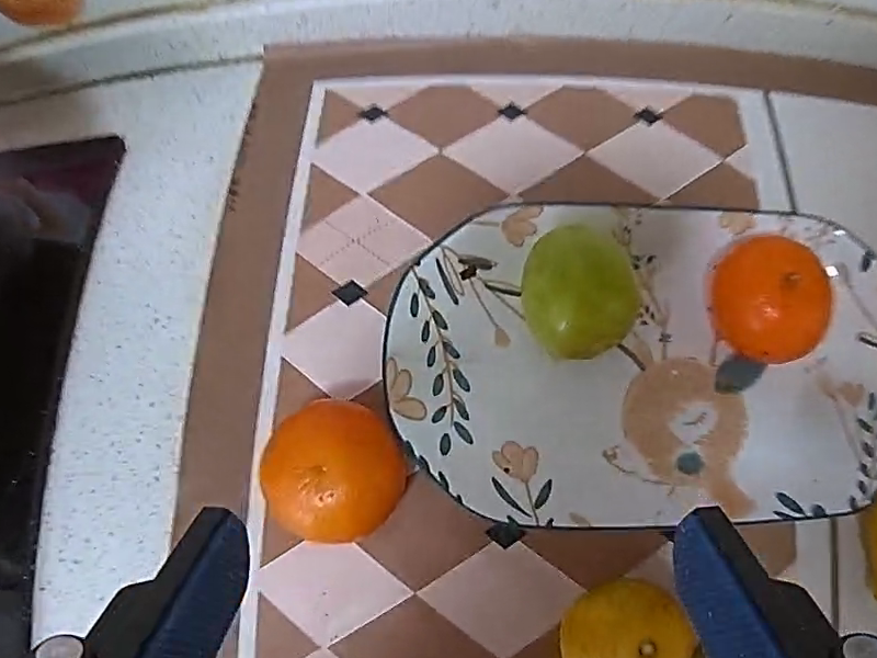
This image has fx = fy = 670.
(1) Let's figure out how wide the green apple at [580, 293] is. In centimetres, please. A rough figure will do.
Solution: About 5 centimetres.
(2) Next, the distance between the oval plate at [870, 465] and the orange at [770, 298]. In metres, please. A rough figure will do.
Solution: It comes to 0.10 metres.
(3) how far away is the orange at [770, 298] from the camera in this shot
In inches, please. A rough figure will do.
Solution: It's roughly 11 inches from the lens.
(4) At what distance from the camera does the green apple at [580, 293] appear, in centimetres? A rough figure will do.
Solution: 28 centimetres.
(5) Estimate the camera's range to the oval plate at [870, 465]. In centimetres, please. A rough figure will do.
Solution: Approximately 28 centimetres.
